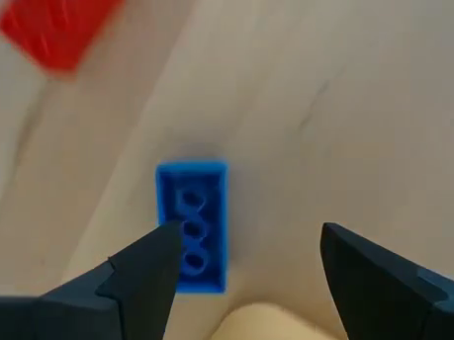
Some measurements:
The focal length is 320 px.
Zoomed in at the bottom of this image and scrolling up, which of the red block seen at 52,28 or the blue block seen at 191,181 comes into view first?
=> The blue block
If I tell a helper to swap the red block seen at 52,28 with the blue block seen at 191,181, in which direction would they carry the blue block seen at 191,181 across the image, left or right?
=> Left
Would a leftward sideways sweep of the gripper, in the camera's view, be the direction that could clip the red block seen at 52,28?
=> Yes
